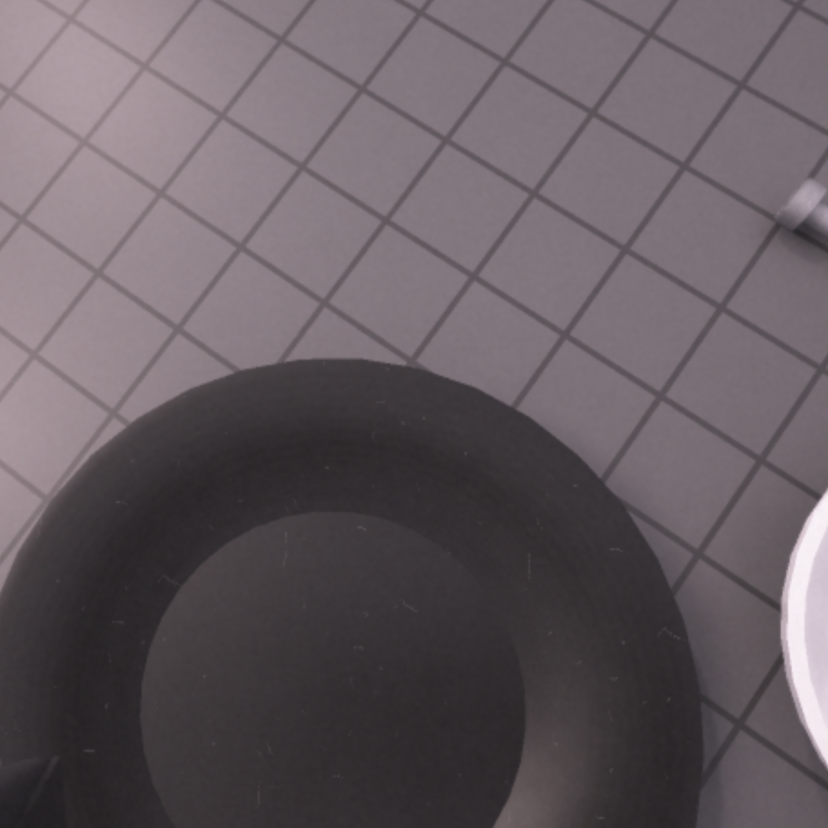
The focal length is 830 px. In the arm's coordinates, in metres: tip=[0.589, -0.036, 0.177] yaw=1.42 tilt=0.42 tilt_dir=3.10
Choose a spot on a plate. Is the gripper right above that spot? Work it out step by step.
Plate: pixel (347, 669)
Where the gripper would land: (422, 712)
Error right in the picture ≈ -0.017 m
Error up in the picture ≈ 0.010 m
Picture right, in the arm's axes = (cos(yaw), sin(yaw)) = (cos(1.42), sin(1.42)) = (0.150, 0.989)
Picture up, in the arm's axes = (-sin(yaw), cos(yaw)) = (-0.989, 0.150)
Move = error right × picture right + error up × picture up = -0.017 × (0.150, 0.989) + 0.010 × (-0.989, 0.150) = (-0.012, -0.015) m
Target = tip + move = (0.589, -0.036) + (-0.012, -0.015) = (0.577, -0.051) m
Length of the move = √((-0.012)² + (-0.015)²) = 0.019 m
Lined up (within 0.02 m)? 0.019 < 0.02, so yes
